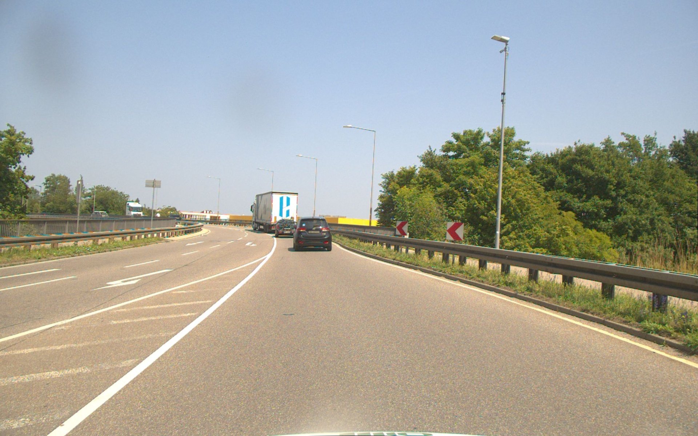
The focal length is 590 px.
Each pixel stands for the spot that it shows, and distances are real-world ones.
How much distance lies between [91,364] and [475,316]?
18.8 ft

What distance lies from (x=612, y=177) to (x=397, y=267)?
88.9ft

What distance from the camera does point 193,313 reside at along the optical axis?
9.40 meters

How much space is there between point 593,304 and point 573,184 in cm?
3409

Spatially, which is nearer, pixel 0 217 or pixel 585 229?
pixel 0 217

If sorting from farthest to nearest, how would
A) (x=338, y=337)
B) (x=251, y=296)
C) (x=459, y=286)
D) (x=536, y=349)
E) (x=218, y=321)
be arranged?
(x=459, y=286), (x=251, y=296), (x=218, y=321), (x=338, y=337), (x=536, y=349)

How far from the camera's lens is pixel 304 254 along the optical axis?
83.2ft

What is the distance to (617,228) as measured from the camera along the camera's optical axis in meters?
39.8

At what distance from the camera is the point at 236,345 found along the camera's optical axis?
23.1ft

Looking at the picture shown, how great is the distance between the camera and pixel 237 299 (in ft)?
36.4

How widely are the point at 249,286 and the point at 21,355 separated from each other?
22.6ft

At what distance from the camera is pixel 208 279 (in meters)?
14.7

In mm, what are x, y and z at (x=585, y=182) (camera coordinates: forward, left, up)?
(41821, -16479, 2177)

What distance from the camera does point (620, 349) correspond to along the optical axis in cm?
714

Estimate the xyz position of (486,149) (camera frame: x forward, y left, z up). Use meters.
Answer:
(45.10, -10.10, 4.73)

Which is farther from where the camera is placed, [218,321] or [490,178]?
[490,178]

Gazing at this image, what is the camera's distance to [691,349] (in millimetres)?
6944

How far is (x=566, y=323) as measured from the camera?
885 centimetres

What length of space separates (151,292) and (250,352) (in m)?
6.01

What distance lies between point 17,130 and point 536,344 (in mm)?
23278

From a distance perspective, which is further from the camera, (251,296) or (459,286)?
(459,286)

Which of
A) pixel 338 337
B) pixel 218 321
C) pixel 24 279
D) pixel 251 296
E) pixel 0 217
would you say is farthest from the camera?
pixel 0 217

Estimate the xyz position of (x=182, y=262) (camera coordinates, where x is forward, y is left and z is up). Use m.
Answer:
(20.51, 6.00, -1.60)
